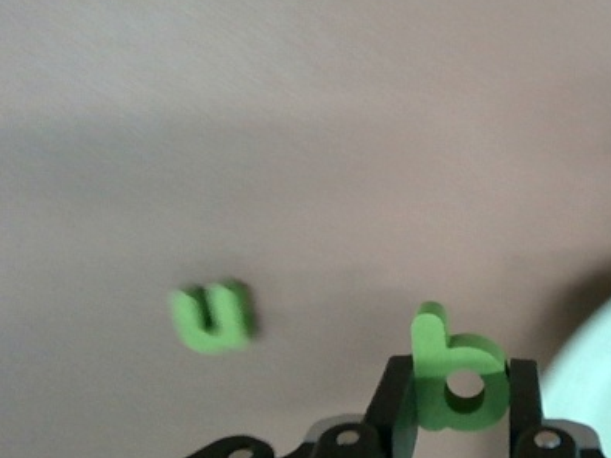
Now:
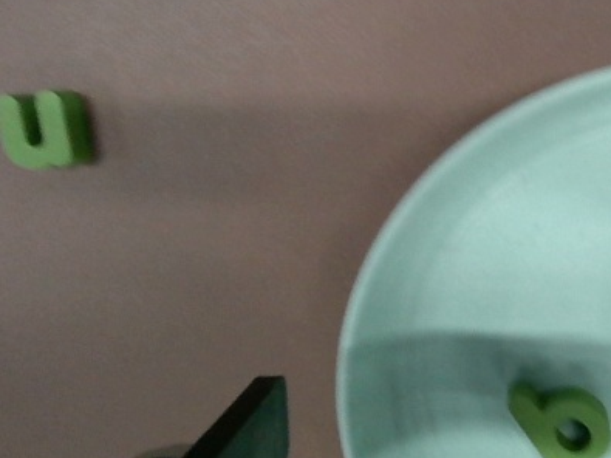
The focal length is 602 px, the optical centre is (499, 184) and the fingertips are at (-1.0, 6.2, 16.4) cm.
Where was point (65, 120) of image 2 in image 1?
[234, 307]
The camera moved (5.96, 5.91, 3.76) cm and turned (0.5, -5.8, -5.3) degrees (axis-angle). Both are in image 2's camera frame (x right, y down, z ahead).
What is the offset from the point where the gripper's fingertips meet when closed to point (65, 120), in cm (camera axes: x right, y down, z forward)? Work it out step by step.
Match in image 1: (234, 307)
Lens distortion: small
Corrected for the turn = (234, 307) rotated by (-0.5, 5.8, 5.3) degrees = (294, 286)
Disparity in x = 294 - 65 = 229 px
Pixels from centre = 294 - 499 = -205 px
Depth = (focal length × move right - pixels from centre × move ahead) / disparity = (602 × 5.96 - (-205) × 3.76) / 229 = (3587.92 - (-770.8)) / 229 = 4358.72 / 229 = 19.0 cm
Right of the camera ≈ -13.9 cm
Down from the camera ≈ -2.1 cm
Offset = (right, down, depth) - fingertips = (-13.9, -2.1, 19.0) - (-1.0, 6.2, 16.4) = (-12.9, -8.3, 2.6) cm
Between the fingers? no
